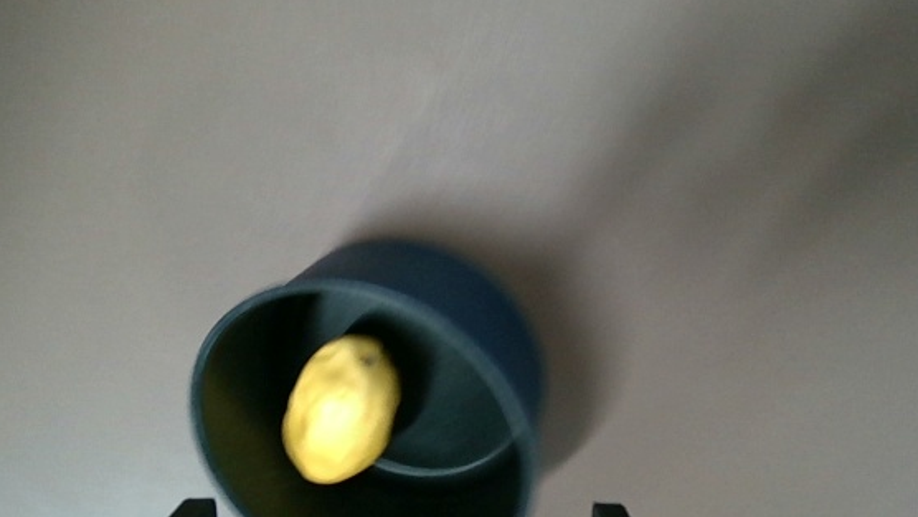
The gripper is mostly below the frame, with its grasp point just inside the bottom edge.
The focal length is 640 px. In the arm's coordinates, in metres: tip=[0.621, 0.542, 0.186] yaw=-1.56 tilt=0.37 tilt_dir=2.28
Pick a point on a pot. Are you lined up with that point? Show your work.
Pot: pixel (482, 331)
Where the gripper would land: (494, 348)
Offset right in the image ≈ -0.008 m
Offset up in the image ≈ -0.001 m
Image right, in the arm's axes = (cos(yaw), sin(yaw)) = (cos(-1.56), sin(-1.56)) = (0.011, -1.000)
Image up, in the arm's axes = (-sin(yaw), cos(yaw)) = (1.000, 0.011)
Move = offset right * image right + offset up * image up = -0.008 * (0.011, -1.000) + (-0.001) * (1.000, 0.011) = (-0.001, 0.008) m
Target = tip + move = (0.621, 0.542) + (-0.001, 0.008) = (0.620, 0.550) m
Length of the move = sqrt((-0.001)^2 + 0.008^2) = 0.008 m
Lined up (within 0.02 m)? 0.008 < 0.02, so yes
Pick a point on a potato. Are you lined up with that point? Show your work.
Potato: pixel (340, 408)
Where the gripper would land: (494, 348)
Offset right in the image ≈ -0.085 m
Offset up in the image ≈ -0.057 m
Image right, in the arm's axes = (cos(yaw), sin(yaw)) = (cos(-1.56), sin(-1.56)) = (0.011, -1.000)
Image up, in the arm's axes = (-sin(yaw), cos(yaw)) = (1.000, 0.011)
Move = offset right * image right + offset up * image up = -0.085 * (0.011, -1.000) + (-0.057) * (1.000, 0.011) = (-0.058, 0.084) m
Target = tip + move = (0.621, 0.542) + (-0.058, 0.084) = (0.563, 0.626) m
Length of the move = sqrt((-0.058)^2 + 0.084^2) = 0.102 m
Lined up (within 0.02 m)? 0.102 >= 0.02, so no
